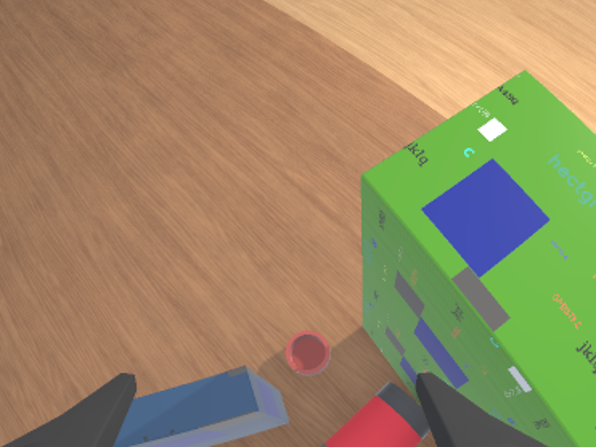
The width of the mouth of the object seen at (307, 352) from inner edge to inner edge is 30 mm.
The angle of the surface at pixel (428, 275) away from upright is 0 deg.
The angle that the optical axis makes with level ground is 63 deg.
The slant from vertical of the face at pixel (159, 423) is 90 deg.
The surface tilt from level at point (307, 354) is 0 deg.
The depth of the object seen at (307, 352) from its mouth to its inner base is 13 mm.
